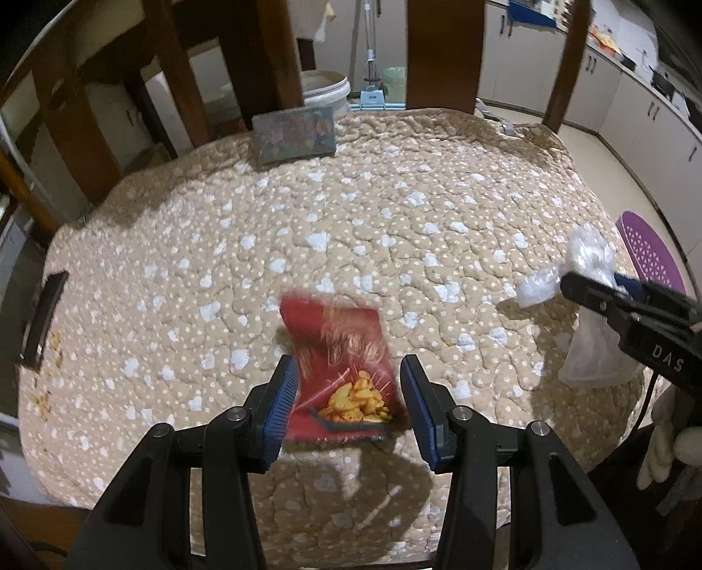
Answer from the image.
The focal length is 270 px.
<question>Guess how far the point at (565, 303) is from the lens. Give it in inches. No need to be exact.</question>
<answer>I'd estimate 7 inches.</answer>
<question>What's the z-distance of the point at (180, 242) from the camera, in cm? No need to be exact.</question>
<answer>About 22 centimetres.</answer>
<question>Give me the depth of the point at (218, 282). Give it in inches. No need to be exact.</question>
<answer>The point at (218, 282) sits about 8 inches away.</answer>
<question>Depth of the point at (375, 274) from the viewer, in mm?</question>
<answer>Looks like 190 millimetres.</answer>
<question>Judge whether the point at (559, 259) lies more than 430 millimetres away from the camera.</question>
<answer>no</answer>
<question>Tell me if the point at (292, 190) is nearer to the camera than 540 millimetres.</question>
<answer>yes</answer>
